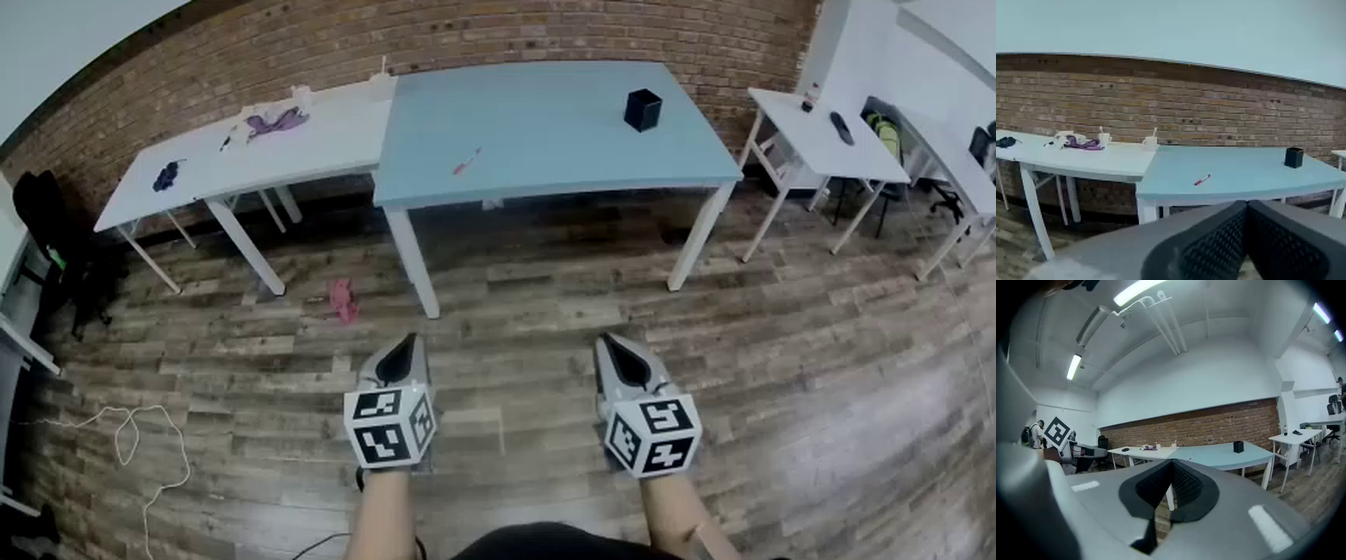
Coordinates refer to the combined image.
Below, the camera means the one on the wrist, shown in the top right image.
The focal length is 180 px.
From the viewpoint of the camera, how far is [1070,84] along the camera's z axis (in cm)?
146.8

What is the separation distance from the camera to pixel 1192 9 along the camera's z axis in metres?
1.151

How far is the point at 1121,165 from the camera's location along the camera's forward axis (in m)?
1.053

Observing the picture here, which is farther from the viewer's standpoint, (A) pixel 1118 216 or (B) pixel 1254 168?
(A) pixel 1118 216

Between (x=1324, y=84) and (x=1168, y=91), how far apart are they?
1.405 metres

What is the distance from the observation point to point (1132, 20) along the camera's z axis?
120.9 cm

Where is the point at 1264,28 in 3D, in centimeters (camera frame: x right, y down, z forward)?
(67.9, -87.5, 112.7)

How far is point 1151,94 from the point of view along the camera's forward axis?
1.436m

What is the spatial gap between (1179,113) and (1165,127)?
154 mm

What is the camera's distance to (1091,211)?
172.1 centimetres

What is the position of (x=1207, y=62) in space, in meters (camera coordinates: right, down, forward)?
(0.238, -0.556, 1.232)

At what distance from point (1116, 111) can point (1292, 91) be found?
59.24 inches

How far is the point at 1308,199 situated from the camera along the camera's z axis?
1.576 metres

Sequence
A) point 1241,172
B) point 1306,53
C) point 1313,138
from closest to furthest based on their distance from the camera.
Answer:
point 1241,172
point 1306,53
point 1313,138

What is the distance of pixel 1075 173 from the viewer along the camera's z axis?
3.235 ft

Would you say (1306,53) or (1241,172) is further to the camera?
(1306,53)

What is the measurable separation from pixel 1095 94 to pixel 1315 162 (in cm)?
170.7
